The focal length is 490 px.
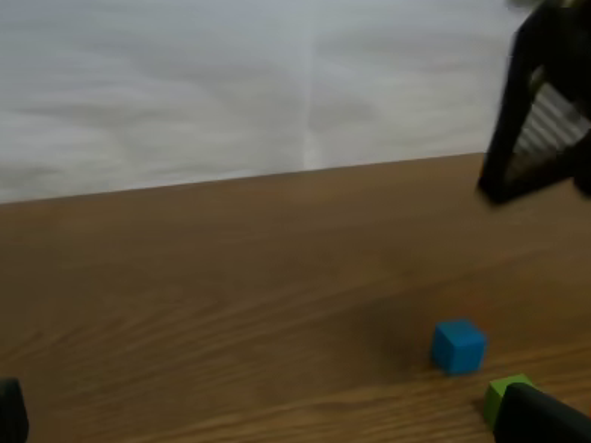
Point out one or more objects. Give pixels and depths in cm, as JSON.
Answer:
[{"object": "blue cube", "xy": [458, 343], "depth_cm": 35.1}]

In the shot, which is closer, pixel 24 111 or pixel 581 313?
pixel 581 313

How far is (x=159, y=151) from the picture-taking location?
24.20 inches

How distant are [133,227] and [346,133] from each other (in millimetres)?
323

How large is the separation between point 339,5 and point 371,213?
0.258m

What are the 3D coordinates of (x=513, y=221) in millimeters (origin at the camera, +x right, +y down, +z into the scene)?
(247, 0, 582)

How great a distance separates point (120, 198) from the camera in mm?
594

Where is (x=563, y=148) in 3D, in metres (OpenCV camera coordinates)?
(0.112, -0.030, 0.216)

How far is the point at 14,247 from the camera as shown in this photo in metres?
0.485

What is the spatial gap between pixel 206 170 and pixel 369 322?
0.335 metres

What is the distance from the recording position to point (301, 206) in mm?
594

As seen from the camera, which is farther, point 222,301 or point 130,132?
point 130,132

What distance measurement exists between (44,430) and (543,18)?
34.7 cm

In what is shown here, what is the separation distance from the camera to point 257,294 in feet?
1.425

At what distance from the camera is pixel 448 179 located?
0.688 metres

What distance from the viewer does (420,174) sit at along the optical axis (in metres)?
0.696

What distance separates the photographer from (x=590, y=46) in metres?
0.197
